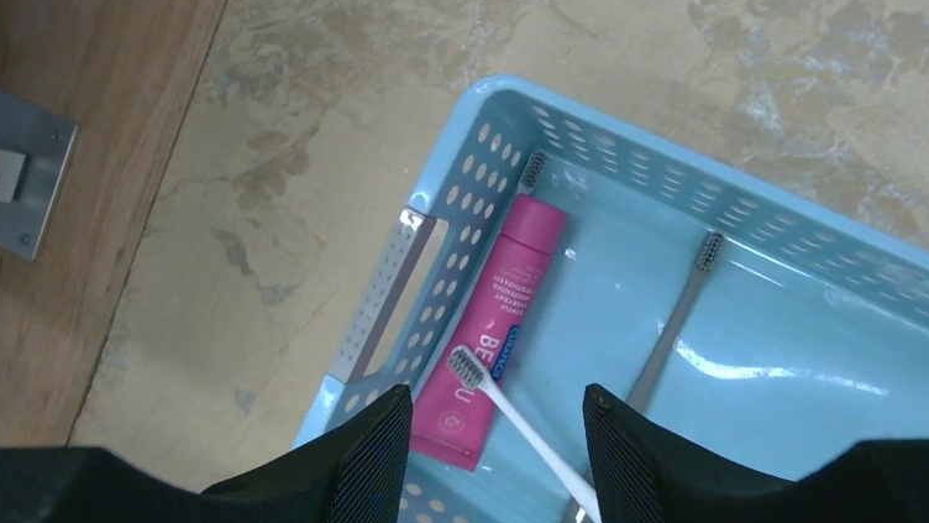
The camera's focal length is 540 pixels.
Prompt: How far do the arm's fingertips sit from the pink toothpaste at (451, 407)?
Response: 0.144m.

